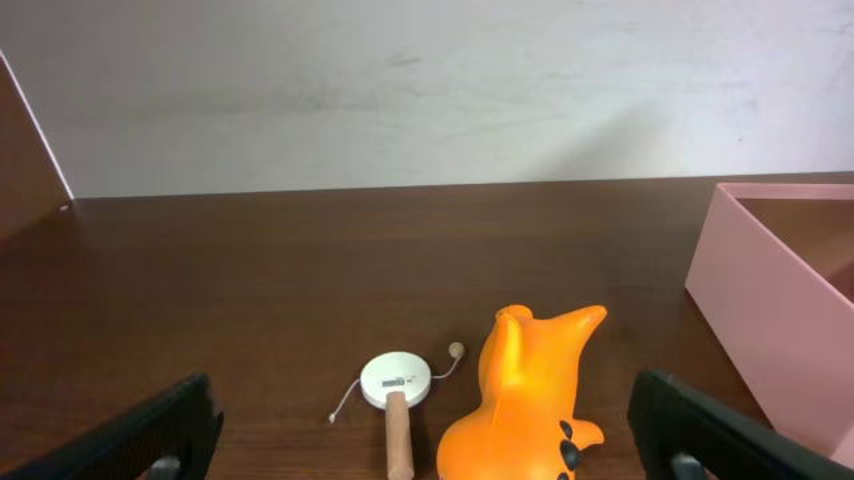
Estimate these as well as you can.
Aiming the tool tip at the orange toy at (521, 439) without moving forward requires 4.5 centimeters right and 10.4 centimeters down.
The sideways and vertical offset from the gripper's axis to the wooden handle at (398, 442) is 1.7 centimeters left and 14.8 centimeters down.
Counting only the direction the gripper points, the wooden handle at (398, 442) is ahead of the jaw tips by 10.7 centimeters.
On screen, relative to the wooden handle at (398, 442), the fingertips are higher.
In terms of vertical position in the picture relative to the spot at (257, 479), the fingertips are further up.
